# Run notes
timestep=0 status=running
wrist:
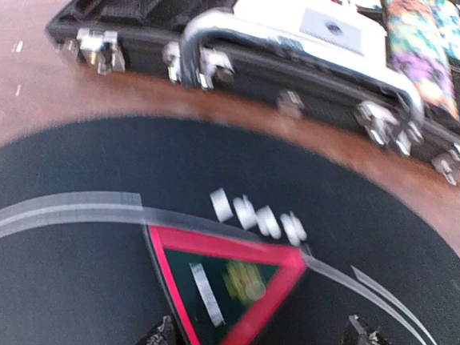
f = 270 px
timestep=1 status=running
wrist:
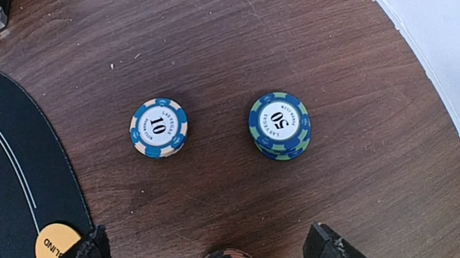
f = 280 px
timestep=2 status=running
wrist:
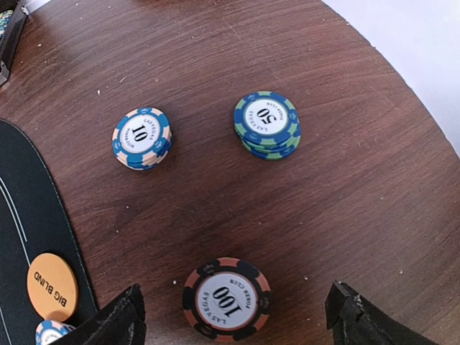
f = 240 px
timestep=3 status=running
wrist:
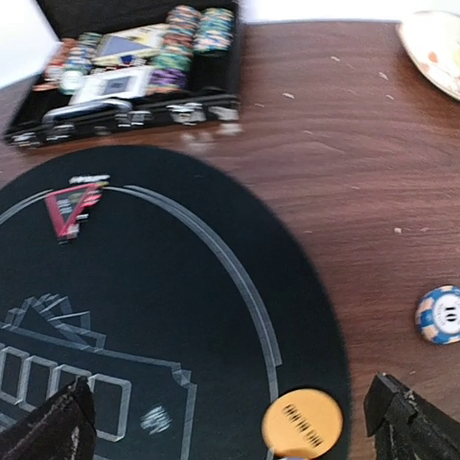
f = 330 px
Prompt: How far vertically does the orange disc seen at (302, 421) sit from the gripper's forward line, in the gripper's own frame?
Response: 3.8 inches down in the tool frame.

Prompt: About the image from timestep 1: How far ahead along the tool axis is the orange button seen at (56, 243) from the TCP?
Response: It's 1.7 inches.

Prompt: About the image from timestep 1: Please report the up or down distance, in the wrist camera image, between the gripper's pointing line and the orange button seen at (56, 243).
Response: Shift 3.1 inches down to line up.

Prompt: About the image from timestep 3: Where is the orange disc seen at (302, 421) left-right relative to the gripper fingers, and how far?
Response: Estimate: 1.8 inches right.

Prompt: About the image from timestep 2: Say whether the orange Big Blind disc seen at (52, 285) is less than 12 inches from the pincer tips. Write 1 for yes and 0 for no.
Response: 1

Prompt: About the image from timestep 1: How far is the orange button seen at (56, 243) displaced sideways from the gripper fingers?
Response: About 4.4 inches left.

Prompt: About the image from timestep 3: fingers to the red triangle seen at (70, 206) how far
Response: Roughly 9.9 inches.

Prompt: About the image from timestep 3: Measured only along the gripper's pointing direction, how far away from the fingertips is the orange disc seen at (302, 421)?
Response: 2.0 inches more.

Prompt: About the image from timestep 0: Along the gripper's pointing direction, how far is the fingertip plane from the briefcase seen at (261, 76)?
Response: 2.5 inches from the fingertips.

